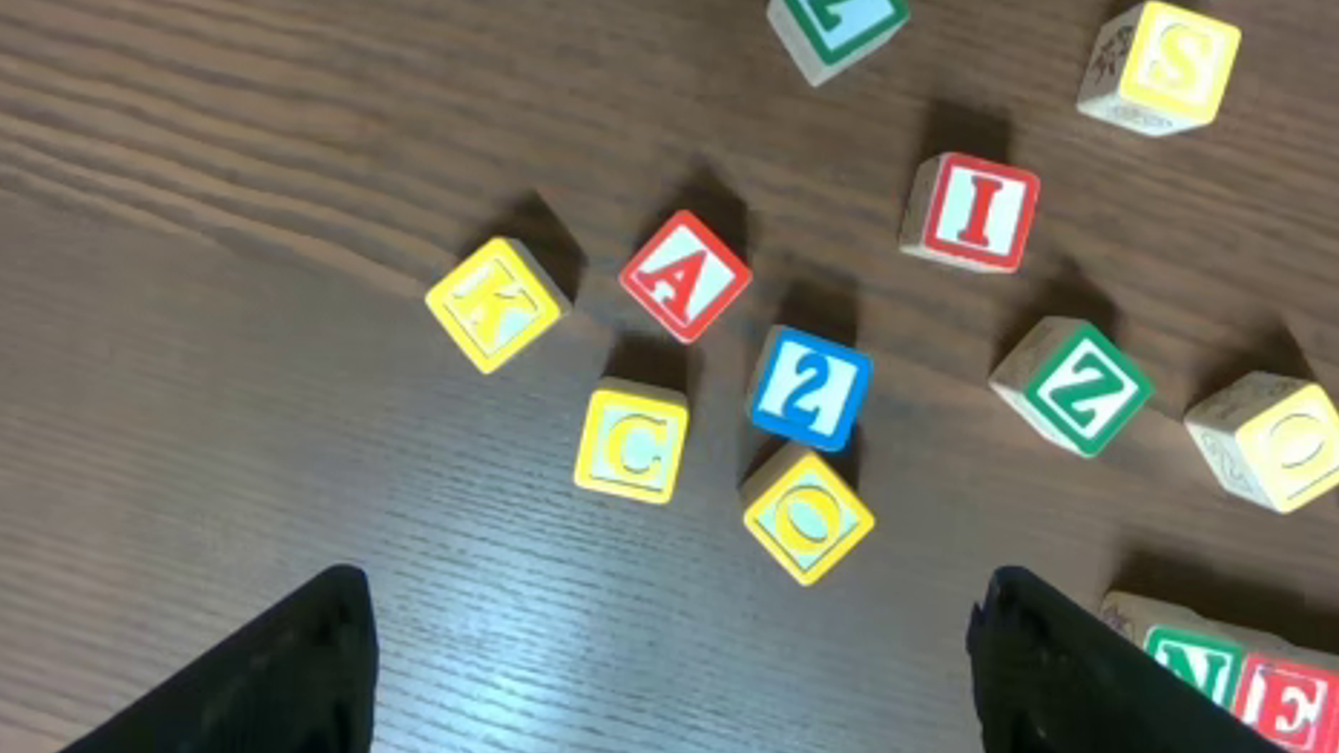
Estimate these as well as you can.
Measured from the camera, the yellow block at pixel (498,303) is 10.9 inches away.
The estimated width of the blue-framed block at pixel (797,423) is 1.3 inches.
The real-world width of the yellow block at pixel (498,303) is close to 1.3 inches.
